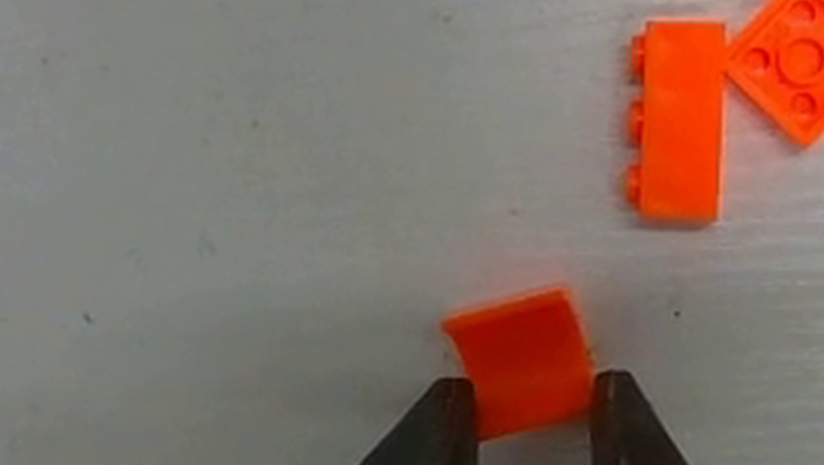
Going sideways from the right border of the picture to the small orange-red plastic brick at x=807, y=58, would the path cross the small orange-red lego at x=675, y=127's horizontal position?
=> No.
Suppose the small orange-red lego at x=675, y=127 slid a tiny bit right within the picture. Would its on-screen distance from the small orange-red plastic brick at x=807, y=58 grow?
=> No.
